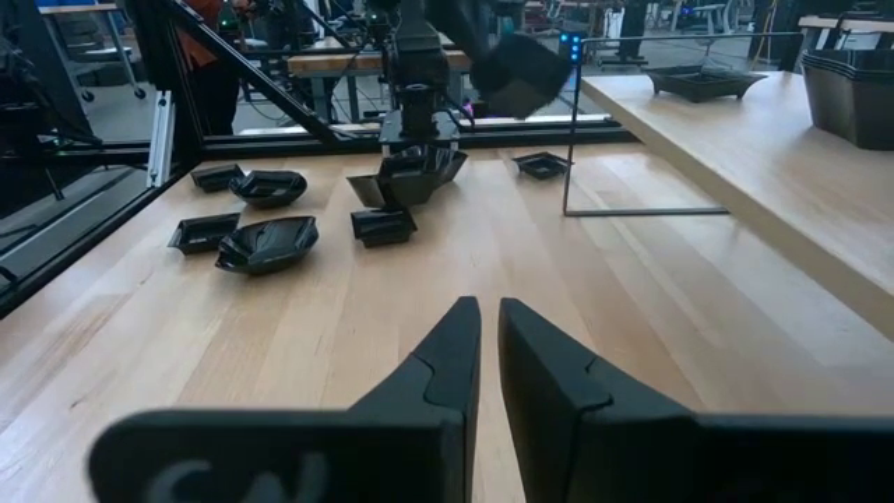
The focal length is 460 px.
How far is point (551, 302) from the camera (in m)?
0.368
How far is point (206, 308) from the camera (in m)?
0.379
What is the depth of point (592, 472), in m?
0.057
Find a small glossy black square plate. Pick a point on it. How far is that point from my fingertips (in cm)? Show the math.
Where the fingertips would meet: at (490, 331), depth ≈ 10.9 cm
Small glossy black square plate: at (268, 245), depth ≈ 42.9 cm
Ahead = object depth - fingertip depth = 42.9 - 10.9 = 32.0 cm
Right of the fingertips ≈ -17.8 cm
Down from the fingertips ≈ -2.7 cm
Straight-line distance = √(ahead² + right² + down²) = √(32.0² + (-17.8)² + (-2.7)²) = 36.7 cm
